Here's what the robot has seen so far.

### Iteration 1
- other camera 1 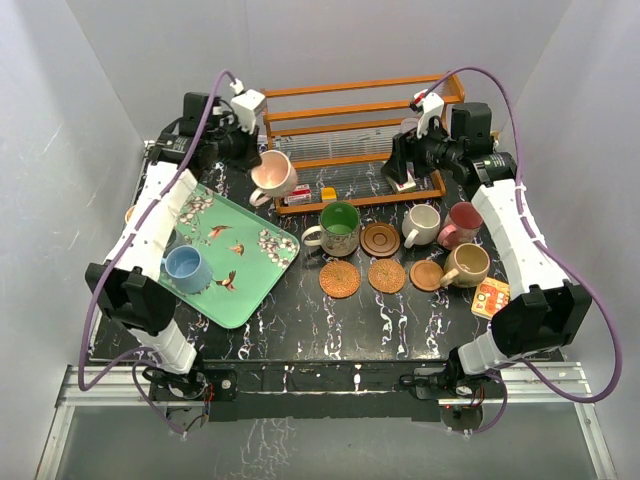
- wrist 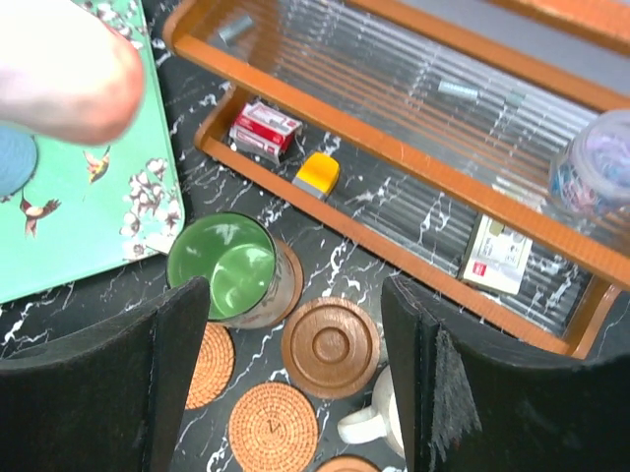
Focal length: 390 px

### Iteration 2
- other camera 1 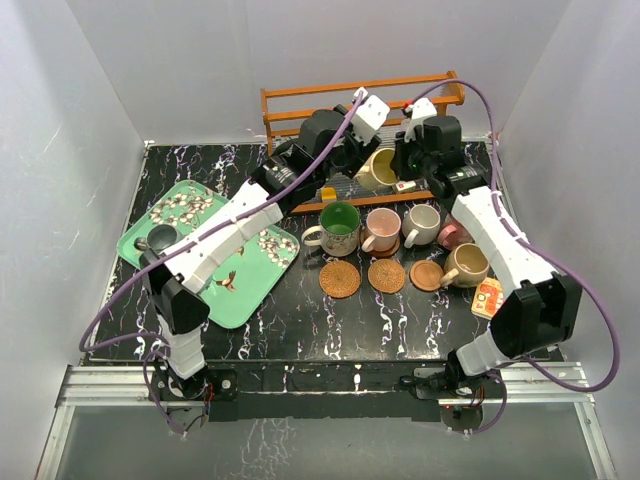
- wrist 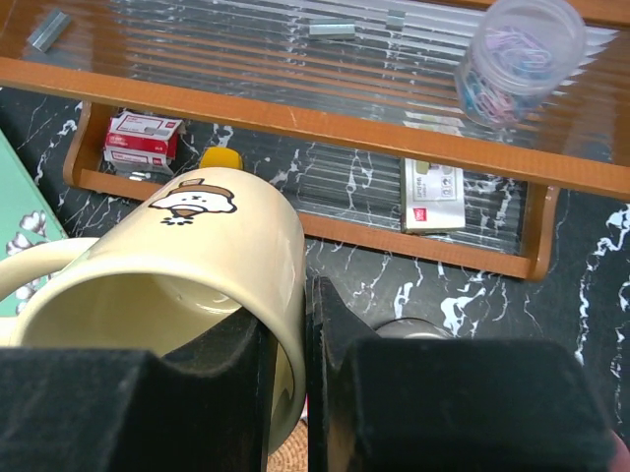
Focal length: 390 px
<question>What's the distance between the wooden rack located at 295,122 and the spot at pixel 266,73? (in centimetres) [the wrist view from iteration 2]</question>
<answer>5.0 cm</answer>
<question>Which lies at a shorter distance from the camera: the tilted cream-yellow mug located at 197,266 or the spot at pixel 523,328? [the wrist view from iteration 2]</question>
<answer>the tilted cream-yellow mug located at 197,266</answer>
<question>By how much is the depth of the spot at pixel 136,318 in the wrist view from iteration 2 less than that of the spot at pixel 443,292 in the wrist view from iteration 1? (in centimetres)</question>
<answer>26.4 cm</answer>
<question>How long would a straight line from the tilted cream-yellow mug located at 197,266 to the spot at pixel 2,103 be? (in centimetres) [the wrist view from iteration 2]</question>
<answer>53.2 cm</answer>
